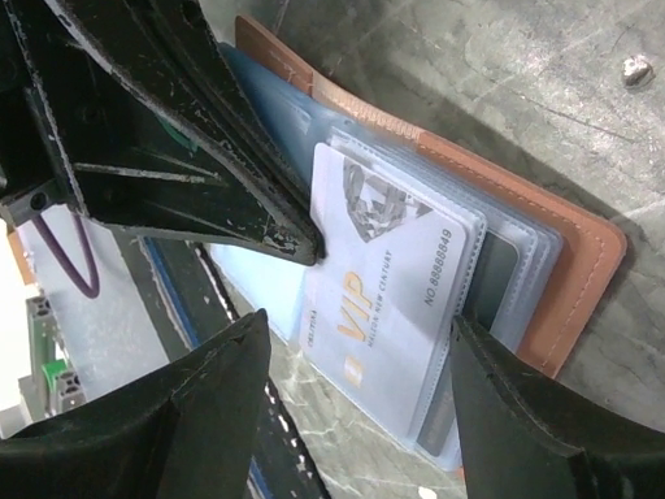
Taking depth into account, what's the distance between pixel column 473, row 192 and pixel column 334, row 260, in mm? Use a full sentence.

The direct distance between pixel column 473, row 192 and pixel column 334, row 260 works out to 55 millimeters.

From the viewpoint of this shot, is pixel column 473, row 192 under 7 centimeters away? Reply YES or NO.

NO.

